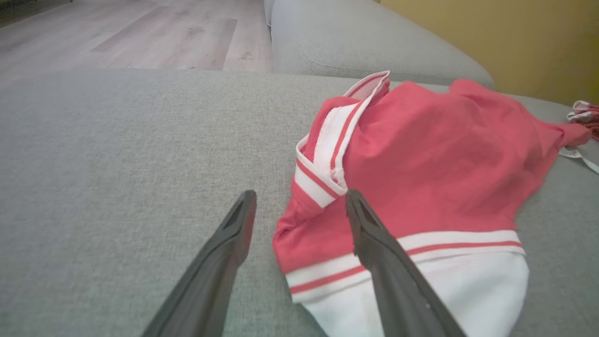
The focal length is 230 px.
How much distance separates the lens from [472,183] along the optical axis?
16.1 cm

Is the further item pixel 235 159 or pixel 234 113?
pixel 234 113

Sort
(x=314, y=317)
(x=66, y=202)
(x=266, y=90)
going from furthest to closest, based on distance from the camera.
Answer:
(x=266, y=90)
(x=66, y=202)
(x=314, y=317)

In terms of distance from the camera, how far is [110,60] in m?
1.121

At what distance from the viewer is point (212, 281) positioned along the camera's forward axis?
0.065 meters

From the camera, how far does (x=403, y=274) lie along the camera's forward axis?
0.064 metres

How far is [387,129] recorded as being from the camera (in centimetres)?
16.0

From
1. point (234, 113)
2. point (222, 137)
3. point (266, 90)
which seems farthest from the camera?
point (266, 90)

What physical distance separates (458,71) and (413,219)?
0.594 meters

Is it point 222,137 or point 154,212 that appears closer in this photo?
point 154,212

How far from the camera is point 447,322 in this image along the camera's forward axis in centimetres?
5.3

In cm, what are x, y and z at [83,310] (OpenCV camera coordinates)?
(-11.0, 6.7, 10.9)

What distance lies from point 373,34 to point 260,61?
0.888 metres

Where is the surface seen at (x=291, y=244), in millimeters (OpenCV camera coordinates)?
(-5, 38, 131)

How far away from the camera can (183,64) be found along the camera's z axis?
3.866 feet

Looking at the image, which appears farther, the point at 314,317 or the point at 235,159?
the point at 235,159

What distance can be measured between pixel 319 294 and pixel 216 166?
0.119 metres

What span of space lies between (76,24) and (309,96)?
2.157 m

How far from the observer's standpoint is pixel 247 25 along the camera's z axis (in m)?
1.785

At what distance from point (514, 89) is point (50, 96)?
0.936 metres

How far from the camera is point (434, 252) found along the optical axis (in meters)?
0.136

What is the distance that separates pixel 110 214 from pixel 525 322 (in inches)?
10.56

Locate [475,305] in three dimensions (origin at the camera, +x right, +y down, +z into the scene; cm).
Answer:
(9.0, 6.6, 11.3)
